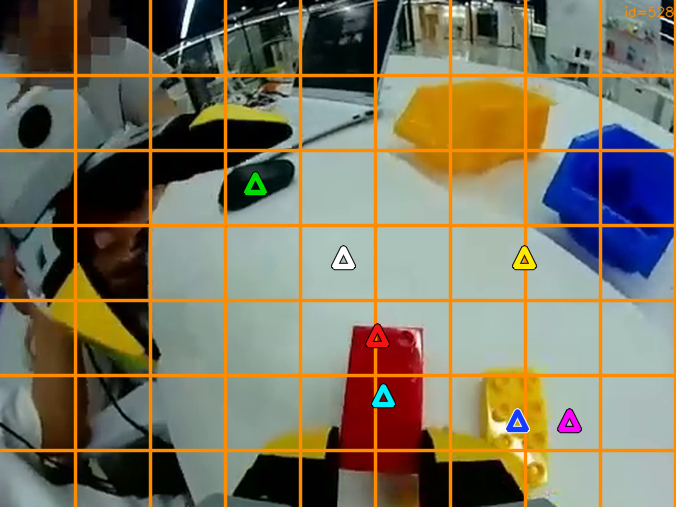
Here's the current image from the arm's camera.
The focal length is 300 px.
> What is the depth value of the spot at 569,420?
The camera is 4.3 inches from the spot at 569,420.
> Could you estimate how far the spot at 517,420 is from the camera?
Approximately 4.1 inches.
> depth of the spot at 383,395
Depth: 4.0 inches.
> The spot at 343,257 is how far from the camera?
Maybe 9.5 inches.
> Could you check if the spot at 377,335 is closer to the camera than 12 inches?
Yes
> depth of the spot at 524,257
7.8 inches, roughly.
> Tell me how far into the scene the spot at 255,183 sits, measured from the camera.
Maybe 13.0 inches.
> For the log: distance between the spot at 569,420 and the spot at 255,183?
Around 14.1 inches.
